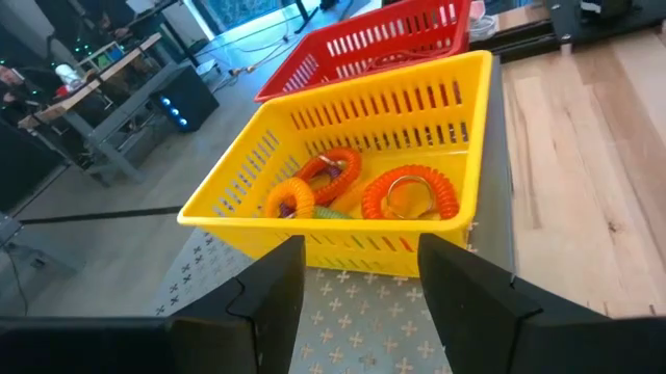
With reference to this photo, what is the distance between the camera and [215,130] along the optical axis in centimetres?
315.9

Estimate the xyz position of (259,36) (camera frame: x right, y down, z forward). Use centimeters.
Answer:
(-100.7, -204.6, 446.1)

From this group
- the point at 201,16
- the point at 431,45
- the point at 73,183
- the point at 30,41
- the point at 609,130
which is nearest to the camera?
the point at 431,45

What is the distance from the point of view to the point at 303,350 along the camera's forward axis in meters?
0.158

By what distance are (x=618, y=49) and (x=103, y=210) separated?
355.6cm

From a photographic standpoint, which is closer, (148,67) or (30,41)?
(30,41)

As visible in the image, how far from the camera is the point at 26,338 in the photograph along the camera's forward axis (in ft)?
0.112

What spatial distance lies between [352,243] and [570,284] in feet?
0.762

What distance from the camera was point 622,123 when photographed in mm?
354

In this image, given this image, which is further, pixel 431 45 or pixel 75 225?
pixel 75 225

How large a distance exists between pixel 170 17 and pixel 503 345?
5.654 meters

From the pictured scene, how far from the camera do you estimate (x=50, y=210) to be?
11.802 feet

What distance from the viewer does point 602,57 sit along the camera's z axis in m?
0.436

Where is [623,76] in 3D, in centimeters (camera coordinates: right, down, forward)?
(34.5, -13.7, 39.8)

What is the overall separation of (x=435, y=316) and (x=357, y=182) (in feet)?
0.448

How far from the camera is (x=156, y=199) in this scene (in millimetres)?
2678

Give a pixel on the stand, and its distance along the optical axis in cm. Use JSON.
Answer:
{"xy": [417, 322], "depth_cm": 14.5}

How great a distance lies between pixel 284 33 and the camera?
13.752 ft
